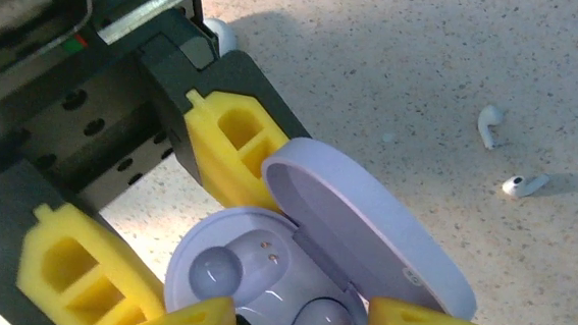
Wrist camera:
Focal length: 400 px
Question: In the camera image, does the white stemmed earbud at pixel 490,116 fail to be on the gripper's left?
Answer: yes

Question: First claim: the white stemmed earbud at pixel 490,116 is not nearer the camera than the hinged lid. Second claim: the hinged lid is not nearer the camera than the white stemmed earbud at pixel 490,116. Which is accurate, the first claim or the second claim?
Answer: the first claim

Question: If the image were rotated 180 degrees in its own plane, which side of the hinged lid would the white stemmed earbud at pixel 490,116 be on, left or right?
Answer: left

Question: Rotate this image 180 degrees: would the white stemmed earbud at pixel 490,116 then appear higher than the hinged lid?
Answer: no

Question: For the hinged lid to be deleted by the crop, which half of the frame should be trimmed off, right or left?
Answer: right

